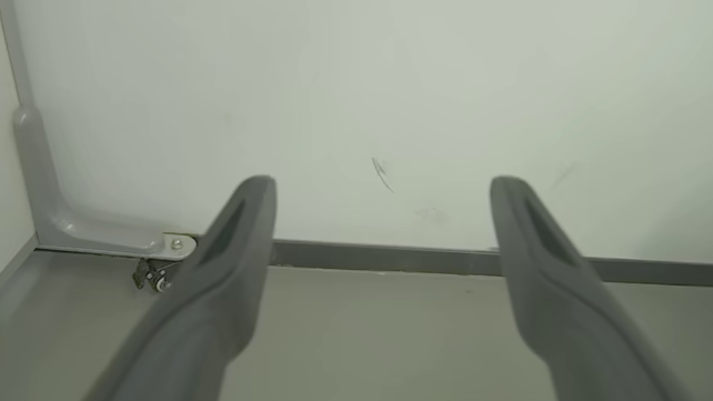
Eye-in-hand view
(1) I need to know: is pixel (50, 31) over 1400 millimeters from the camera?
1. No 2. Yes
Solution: 1
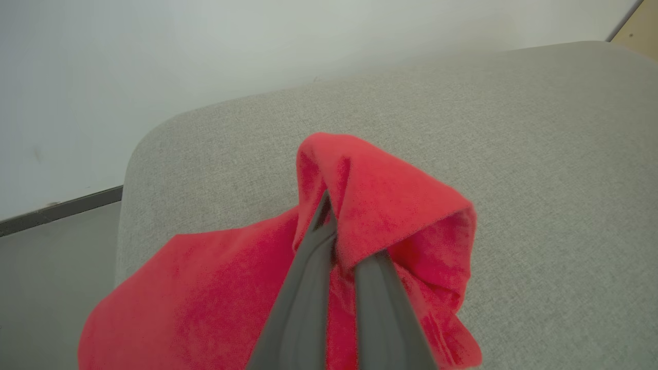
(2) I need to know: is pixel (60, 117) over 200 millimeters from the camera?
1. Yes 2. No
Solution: 1
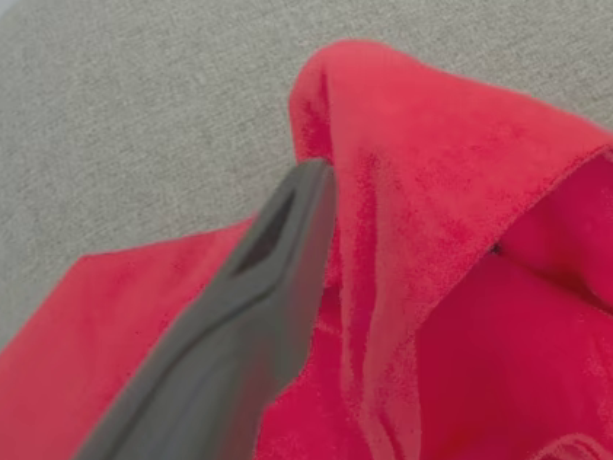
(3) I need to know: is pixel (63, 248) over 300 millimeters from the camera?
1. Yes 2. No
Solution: 2
